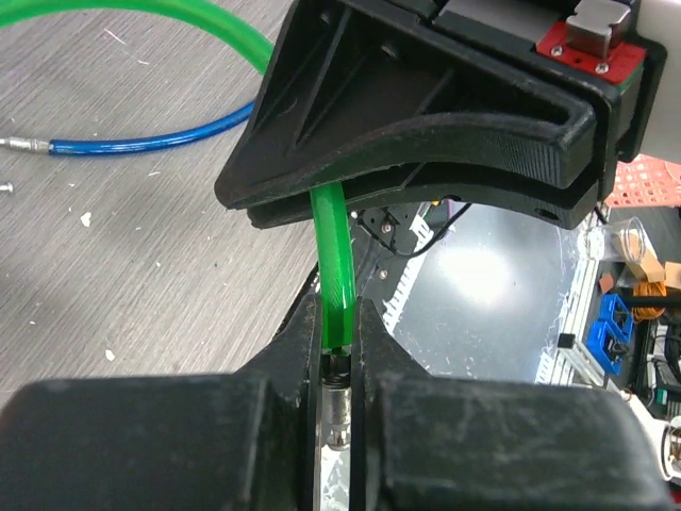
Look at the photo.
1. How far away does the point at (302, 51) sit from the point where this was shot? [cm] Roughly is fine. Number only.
14
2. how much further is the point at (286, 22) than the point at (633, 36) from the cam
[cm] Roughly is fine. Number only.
5
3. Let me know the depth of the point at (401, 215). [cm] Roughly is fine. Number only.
52
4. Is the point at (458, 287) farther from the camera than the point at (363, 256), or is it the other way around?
point at (458, 287)
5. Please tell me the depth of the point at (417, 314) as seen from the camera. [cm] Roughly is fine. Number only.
54
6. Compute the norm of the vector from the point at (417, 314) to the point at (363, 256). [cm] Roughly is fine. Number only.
12
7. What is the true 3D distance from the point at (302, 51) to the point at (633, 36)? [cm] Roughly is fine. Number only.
9
